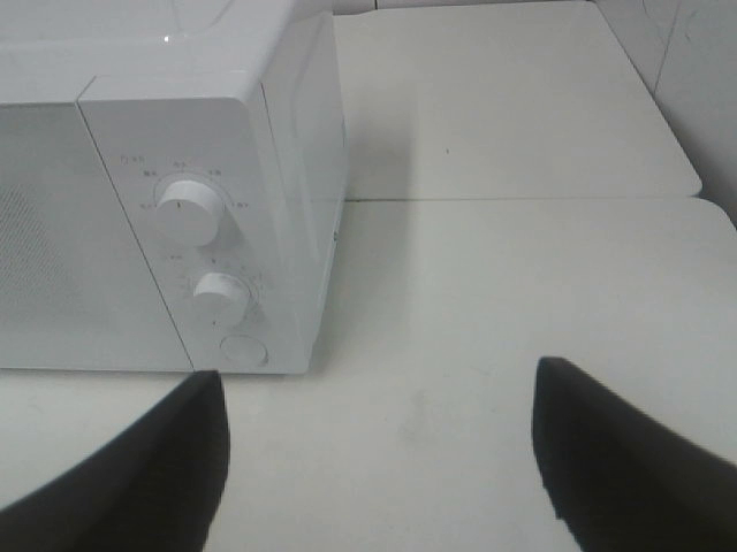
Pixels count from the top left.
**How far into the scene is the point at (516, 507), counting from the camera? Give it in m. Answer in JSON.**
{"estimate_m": 0.380}

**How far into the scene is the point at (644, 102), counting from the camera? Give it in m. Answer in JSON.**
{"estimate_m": 0.766}

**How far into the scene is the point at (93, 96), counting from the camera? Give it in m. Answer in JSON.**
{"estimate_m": 0.305}

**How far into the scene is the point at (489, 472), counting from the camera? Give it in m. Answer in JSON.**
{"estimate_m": 0.398}

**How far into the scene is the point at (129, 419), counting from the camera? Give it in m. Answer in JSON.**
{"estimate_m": 0.089}

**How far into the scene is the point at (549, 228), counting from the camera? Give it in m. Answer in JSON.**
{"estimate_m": 0.589}

